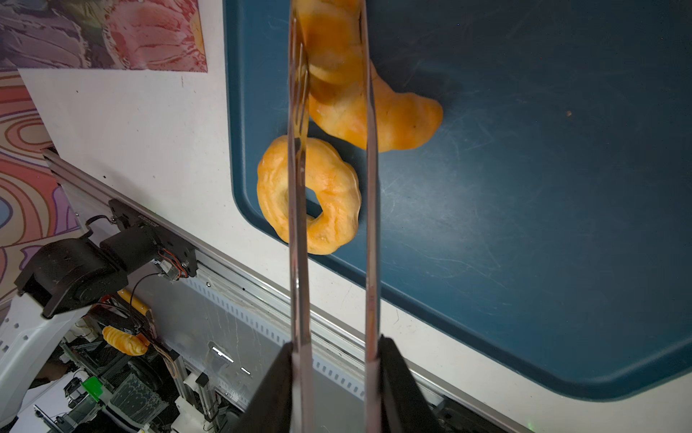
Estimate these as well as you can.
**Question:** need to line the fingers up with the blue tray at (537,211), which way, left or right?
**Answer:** Right

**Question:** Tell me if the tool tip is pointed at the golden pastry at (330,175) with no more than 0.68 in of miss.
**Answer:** No

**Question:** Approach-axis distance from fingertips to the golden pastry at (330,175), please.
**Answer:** 12.0 cm

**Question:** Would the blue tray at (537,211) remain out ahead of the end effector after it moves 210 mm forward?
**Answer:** No

